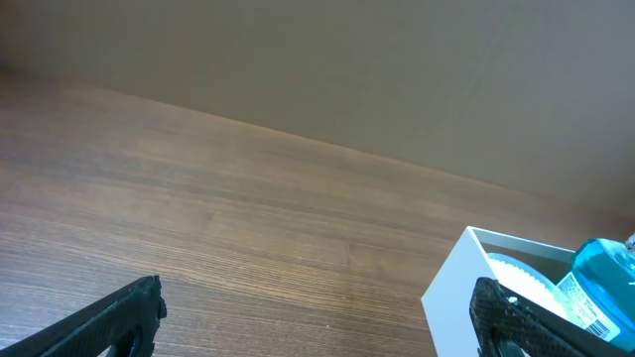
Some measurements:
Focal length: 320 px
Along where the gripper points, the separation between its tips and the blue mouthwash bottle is 5 in.
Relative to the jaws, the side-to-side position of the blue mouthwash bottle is 9 in to the right.
